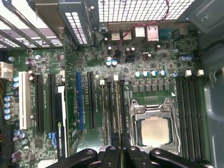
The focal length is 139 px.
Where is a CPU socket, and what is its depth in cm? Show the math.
Position in the image: (154, 131)
Edges: (130, 128), (176, 125)
Size in the image = √((176 − 130)² + (128 − 125)²) = 46 px
Physical size ≈ 7.5 cm
Distance from the camera = focal length × physical size ÷ size in the image = 139 × 7.5 ÷ 46 = 22.7 cm
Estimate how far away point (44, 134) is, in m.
0.215
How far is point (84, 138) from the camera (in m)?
0.218
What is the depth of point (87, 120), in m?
0.220
